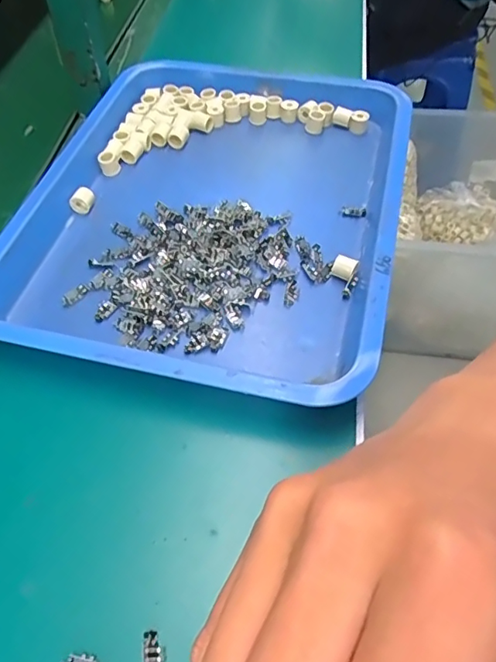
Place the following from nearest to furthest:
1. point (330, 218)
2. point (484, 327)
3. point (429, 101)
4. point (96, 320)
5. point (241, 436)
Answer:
1. point (241, 436)
2. point (96, 320)
3. point (330, 218)
4. point (484, 327)
5. point (429, 101)

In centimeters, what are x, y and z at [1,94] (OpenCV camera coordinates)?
(-32.7, -31.3, 69.9)

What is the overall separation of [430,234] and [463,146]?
23.8cm

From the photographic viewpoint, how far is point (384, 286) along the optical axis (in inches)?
16.81

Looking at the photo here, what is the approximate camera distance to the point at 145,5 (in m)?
0.865

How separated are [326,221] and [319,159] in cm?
10.9

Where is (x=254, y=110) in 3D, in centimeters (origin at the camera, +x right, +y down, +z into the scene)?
(0.8, -25.9, 62.8)

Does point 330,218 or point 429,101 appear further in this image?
point 429,101

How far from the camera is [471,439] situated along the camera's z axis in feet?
0.507

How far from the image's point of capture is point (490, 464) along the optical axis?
0.141 m

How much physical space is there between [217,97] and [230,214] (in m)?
0.206

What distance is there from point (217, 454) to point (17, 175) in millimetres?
417

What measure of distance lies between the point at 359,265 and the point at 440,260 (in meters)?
0.621

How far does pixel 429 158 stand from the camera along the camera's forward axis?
1.428 m

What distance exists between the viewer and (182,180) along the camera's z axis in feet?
1.912

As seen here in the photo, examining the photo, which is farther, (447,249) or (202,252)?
(447,249)

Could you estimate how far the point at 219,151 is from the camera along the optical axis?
61.8cm

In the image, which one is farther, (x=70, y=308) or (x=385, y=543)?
(x=70, y=308)

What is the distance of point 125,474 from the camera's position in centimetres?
37.5

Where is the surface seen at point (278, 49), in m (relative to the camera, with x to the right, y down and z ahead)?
(0.056, -0.508, 0.973)

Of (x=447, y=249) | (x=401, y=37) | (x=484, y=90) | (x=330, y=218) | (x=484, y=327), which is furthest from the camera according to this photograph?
(x=484, y=90)

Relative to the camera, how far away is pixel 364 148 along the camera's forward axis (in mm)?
605

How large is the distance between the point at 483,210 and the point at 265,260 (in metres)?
1.092
